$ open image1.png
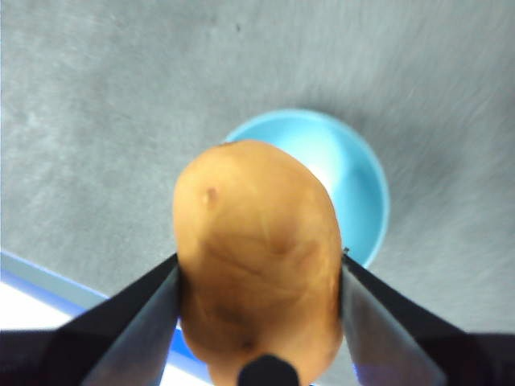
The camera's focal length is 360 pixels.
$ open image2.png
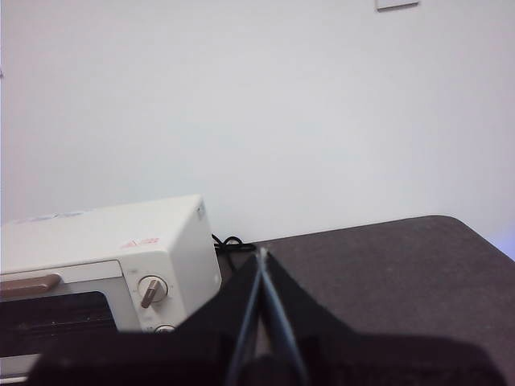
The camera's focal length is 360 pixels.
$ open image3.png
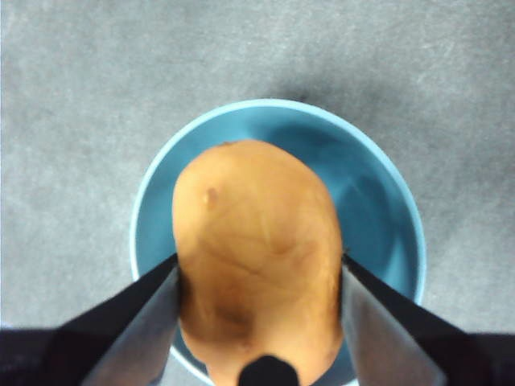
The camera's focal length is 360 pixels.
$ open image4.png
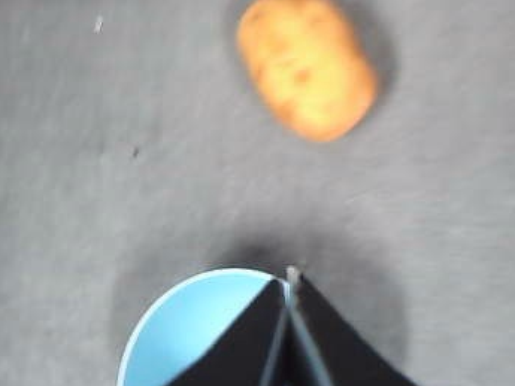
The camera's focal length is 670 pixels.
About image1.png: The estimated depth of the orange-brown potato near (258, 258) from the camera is 9.9 cm.
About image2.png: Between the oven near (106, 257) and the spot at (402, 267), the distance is 51.3 cm.
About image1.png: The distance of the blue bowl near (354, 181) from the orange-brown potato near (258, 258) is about 16.5 cm.
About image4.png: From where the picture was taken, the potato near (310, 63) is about 34.1 cm away.
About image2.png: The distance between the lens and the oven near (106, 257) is 44.4 cm.
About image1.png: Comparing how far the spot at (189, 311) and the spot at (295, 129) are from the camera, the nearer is the spot at (189, 311).
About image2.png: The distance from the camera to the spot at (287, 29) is 73.7 cm.
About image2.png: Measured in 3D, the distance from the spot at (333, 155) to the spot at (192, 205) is 37.6 cm.
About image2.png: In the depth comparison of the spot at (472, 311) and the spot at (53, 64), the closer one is the spot at (472, 311).
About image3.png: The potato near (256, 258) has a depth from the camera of 10.0 cm.
